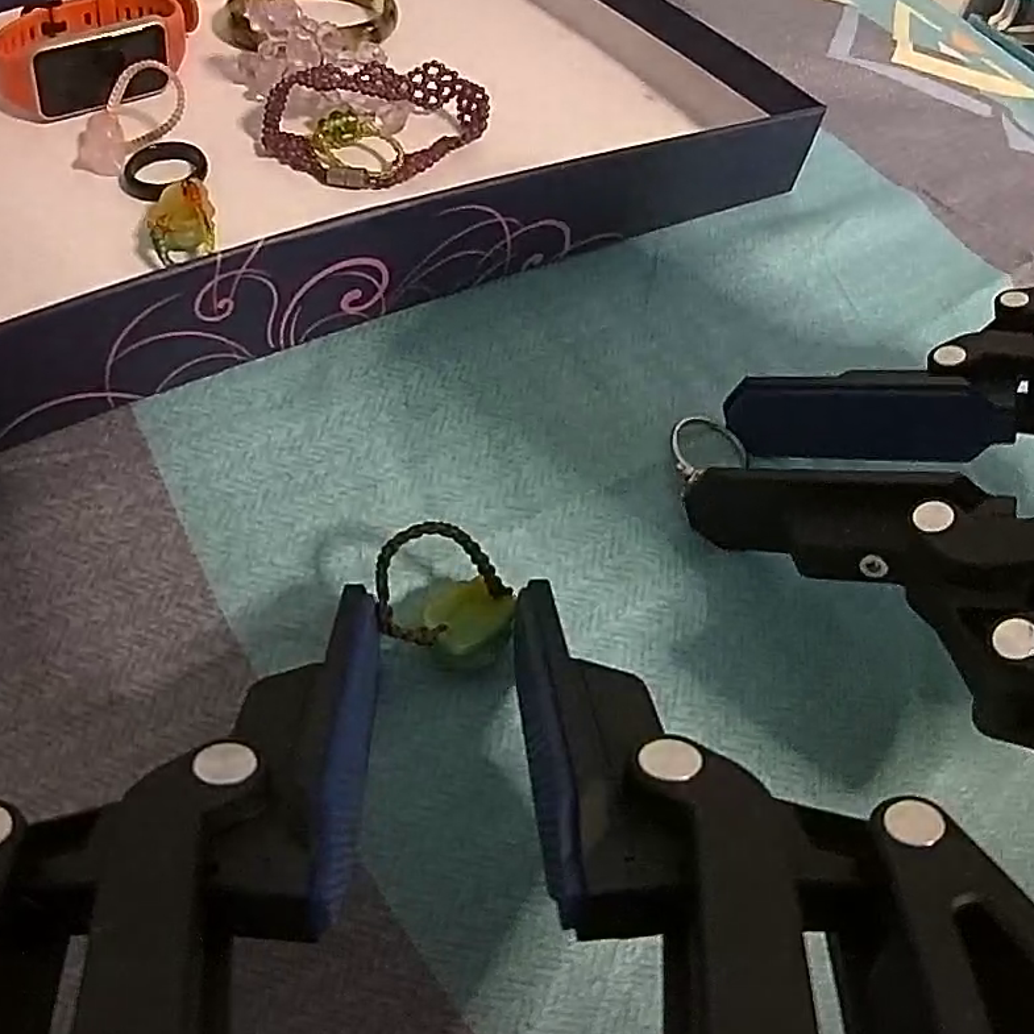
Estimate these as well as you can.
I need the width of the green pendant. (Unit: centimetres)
1.3
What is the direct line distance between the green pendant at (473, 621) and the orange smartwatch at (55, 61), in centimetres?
18.9
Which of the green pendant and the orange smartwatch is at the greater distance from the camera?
orange smartwatch
